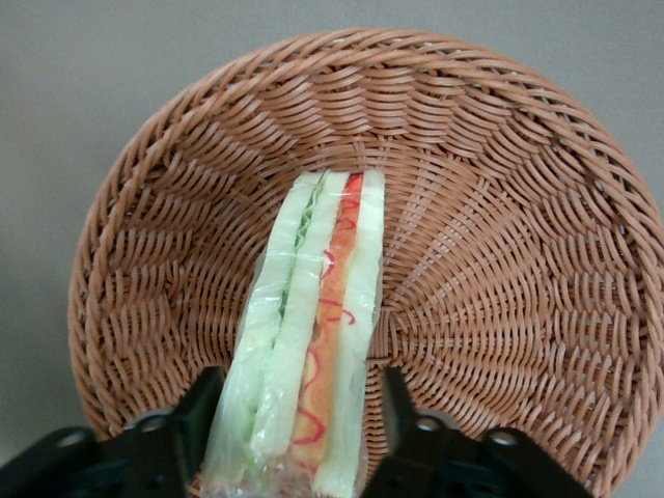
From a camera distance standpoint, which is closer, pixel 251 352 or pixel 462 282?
pixel 251 352

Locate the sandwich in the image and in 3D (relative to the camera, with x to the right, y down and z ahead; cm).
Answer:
(323,301), at (-0.5, 1.8, 15.8)

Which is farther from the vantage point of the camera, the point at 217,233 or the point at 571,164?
the point at 217,233

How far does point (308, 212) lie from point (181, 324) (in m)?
0.114

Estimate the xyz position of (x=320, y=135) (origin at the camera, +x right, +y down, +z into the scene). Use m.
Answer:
(-0.008, -0.063, 0.213)

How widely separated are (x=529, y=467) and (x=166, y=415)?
10.0 centimetres

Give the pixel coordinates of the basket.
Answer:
[498,208]

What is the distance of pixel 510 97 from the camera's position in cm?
17.2

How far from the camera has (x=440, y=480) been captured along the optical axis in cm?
9.2

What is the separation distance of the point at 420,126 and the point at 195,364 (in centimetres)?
18.9

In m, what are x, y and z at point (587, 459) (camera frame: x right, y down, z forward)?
(0.133, 0.108, 0.210)

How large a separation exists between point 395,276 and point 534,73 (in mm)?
119

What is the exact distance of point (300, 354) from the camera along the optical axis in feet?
0.472

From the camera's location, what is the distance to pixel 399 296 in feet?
0.760

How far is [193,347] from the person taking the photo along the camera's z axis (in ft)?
0.797

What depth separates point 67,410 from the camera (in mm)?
273

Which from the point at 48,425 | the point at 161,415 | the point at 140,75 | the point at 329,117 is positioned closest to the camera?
the point at 161,415

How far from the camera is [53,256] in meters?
0.250

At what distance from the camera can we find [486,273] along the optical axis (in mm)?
227
